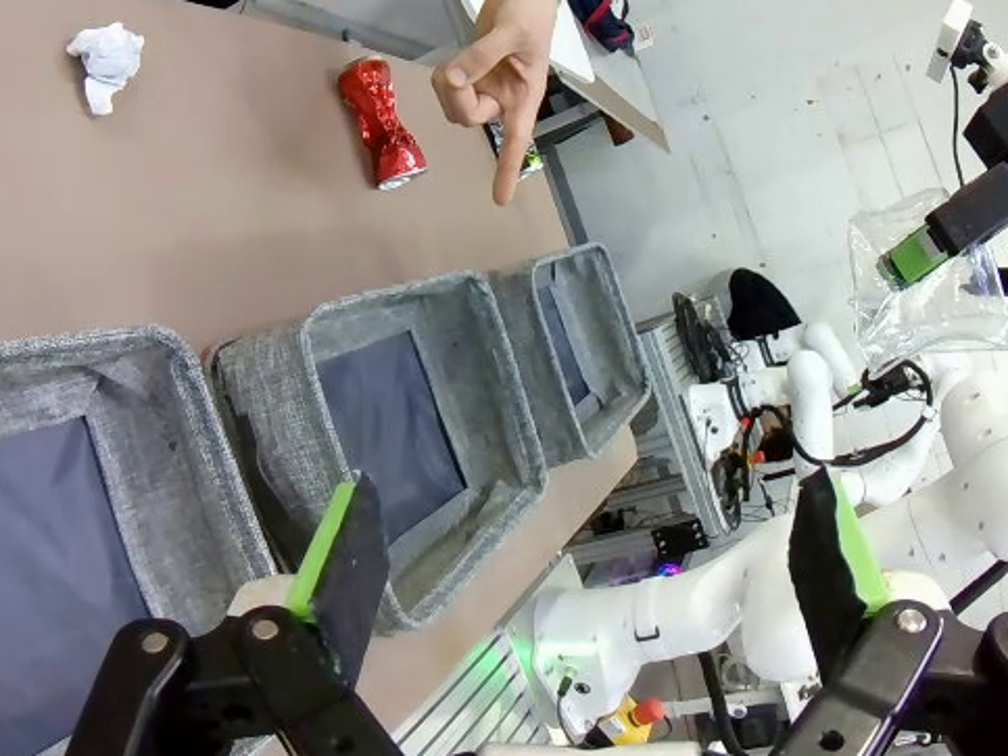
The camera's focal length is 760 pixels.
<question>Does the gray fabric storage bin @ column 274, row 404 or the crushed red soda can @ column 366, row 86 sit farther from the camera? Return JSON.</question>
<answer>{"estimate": "crushed red soda can"}</answer>
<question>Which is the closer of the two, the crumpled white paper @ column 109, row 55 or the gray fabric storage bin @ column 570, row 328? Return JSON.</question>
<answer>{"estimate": "crumpled white paper"}</answer>
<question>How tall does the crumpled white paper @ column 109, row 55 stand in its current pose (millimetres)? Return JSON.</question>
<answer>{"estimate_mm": 39}</answer>
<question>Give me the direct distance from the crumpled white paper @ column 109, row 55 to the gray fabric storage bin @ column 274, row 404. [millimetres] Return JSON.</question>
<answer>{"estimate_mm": 252}</answer>
